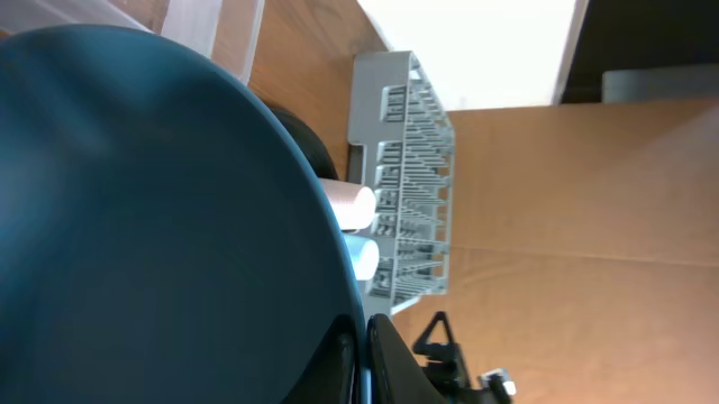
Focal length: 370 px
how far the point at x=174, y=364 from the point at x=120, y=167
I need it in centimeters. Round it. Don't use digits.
nine centimetres
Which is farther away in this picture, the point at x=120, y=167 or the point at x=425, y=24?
the point at x=425, y=24
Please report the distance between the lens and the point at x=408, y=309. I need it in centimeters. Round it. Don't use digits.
one hundred four centimetres
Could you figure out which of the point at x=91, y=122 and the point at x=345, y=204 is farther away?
the point at x=345, y=204
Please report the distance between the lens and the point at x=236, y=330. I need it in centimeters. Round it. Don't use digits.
fourteen centimetres
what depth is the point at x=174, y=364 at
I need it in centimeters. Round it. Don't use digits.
fourteen centimetres
